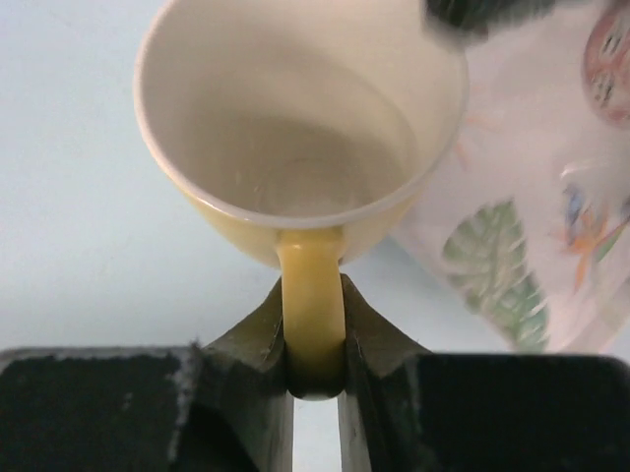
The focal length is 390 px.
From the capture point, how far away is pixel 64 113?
0.22m

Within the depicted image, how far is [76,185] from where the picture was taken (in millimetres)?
224

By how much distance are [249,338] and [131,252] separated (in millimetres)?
182

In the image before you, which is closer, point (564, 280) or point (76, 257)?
point (76, 257)

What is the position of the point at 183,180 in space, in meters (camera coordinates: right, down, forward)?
(-0.032, -0.013, 0.090)

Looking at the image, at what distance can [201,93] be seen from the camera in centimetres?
11.5

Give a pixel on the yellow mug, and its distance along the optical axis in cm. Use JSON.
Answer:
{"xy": [296, 147], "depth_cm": 16.8}

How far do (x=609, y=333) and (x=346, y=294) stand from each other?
11.55 inches

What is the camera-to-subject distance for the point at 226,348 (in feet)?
0.26

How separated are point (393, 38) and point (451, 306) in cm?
21.8

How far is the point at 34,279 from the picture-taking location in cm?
22.7

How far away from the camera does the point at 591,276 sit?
30.1 centimetres

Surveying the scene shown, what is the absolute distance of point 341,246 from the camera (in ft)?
0.32

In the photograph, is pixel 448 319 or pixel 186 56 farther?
pixel 448 319

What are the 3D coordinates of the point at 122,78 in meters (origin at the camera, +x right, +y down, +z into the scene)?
(-0.114, -0.093, 0.222)

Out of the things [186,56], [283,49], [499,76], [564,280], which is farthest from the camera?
[564,280]

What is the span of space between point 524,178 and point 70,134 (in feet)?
0.98

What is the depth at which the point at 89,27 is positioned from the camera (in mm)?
215
